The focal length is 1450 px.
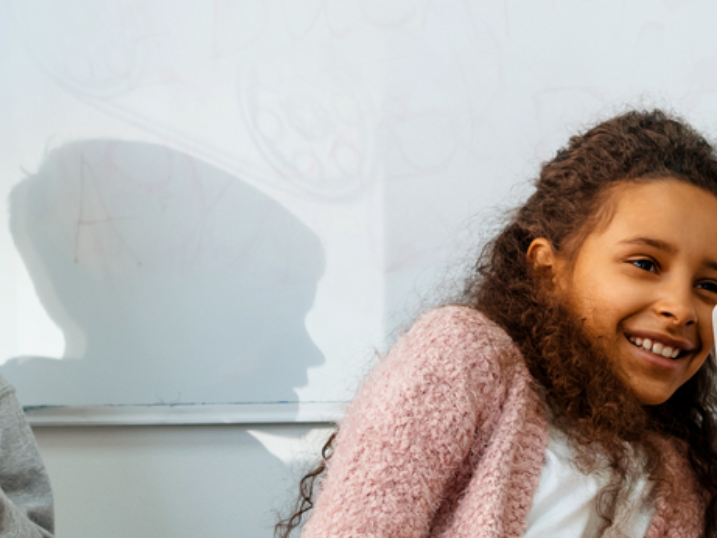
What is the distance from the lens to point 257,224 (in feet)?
6.36

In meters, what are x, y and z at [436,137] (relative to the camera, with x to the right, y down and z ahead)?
(0.11, -0.17, 1.89)

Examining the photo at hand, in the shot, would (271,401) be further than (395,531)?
Yes

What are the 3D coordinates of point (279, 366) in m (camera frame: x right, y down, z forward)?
(-0.09, 0.13, 1.94)

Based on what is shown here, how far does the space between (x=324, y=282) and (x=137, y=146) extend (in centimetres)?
29

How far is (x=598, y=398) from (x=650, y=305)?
98 mm

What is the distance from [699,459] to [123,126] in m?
0.92

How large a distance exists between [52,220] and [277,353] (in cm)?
33

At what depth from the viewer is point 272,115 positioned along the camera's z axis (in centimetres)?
193

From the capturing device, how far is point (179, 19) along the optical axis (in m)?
1.95

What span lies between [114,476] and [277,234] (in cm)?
38

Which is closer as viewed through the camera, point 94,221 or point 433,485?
point 433,485

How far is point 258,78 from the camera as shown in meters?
1.93

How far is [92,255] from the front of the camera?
1976mm

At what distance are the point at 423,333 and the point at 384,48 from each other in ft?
2.25

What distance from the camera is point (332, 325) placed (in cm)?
193

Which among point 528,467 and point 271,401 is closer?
point 528,467

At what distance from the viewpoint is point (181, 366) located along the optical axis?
1963 mm

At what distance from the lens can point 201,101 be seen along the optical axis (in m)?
1.95

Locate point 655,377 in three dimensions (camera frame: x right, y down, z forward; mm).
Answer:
(274, 100, 1319)

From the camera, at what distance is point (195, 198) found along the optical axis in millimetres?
1954
